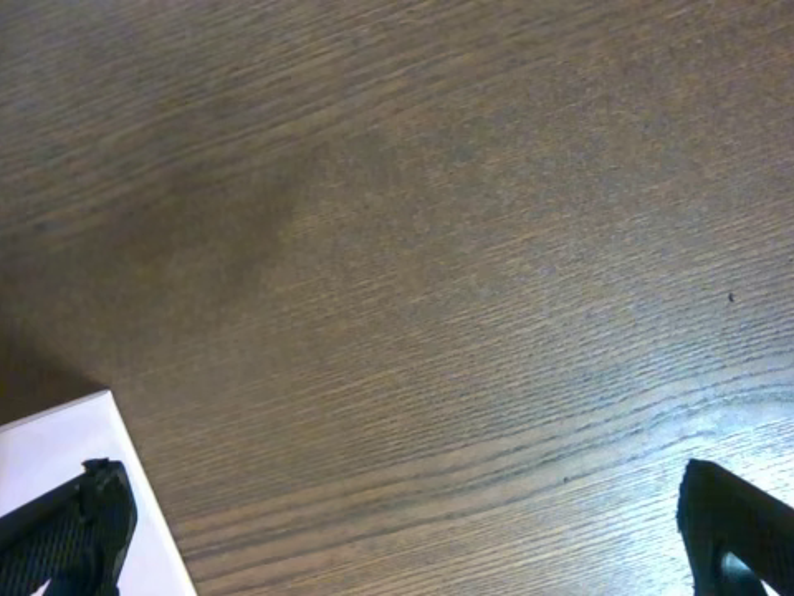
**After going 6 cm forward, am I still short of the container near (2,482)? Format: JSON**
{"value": true}

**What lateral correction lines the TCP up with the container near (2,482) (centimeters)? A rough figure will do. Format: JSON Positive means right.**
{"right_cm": -17}

